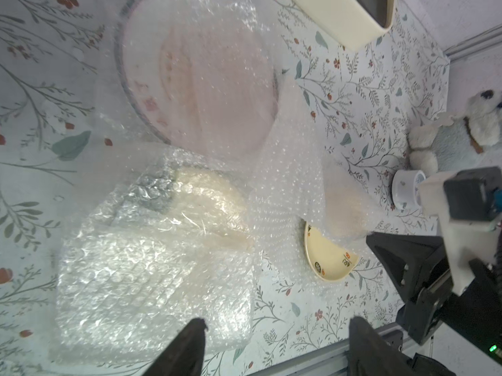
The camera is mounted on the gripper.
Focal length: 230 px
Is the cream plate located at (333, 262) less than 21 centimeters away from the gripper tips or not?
No
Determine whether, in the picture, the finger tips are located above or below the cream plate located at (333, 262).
Below
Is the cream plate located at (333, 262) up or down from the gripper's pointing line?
Down
